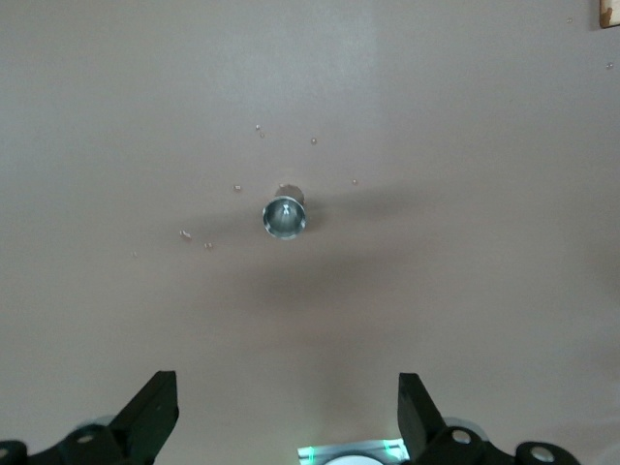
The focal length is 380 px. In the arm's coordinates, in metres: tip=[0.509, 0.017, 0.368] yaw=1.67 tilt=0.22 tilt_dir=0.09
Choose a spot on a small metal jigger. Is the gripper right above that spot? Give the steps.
Small metal jigger: at (285, 216)
Spot straight below the gripper: (304, 218)
Gap right in the image ≈ -0.023 m
Gap up in the image ≈ -0.002 m
Image right, in the arm's axes = (cos(yaw), sin(yaw)) = (cos(1.67), sin(1.67)) = (-0.099, 0.995)
Image up, in the arm's axes = (-sin(yaw), cos(yaw)) = (-0.995, -0.099)
Move = gap right × image right + gap up × image up = -0.023 × (-0.099, 0.995) + (-0.002) × (-0.995, -0.099) = (0.004, -0.023) m
Target = tip + move = (0.509, 0.017) + (0.004, -0.023) = (0.513, -0.006) m
Length of the move = √(0.004² + (-0.023)²) = 0.023 m
Lined up (within 0.02 m)? 0.023 ≥ 0.02, so no
